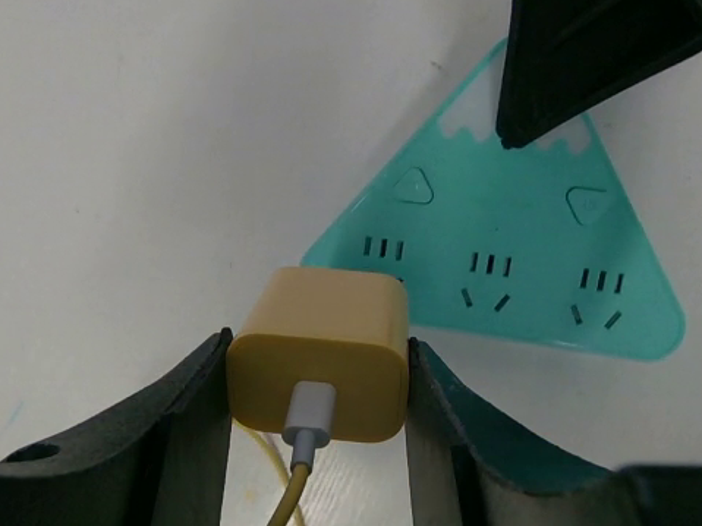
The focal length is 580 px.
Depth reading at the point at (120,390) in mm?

263

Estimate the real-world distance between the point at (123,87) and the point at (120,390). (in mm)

148

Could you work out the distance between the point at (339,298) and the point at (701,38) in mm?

118

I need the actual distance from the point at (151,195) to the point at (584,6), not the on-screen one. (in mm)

199

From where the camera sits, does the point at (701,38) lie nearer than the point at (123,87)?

Yep

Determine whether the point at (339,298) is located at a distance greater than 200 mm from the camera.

Nope

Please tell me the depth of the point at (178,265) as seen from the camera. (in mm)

269

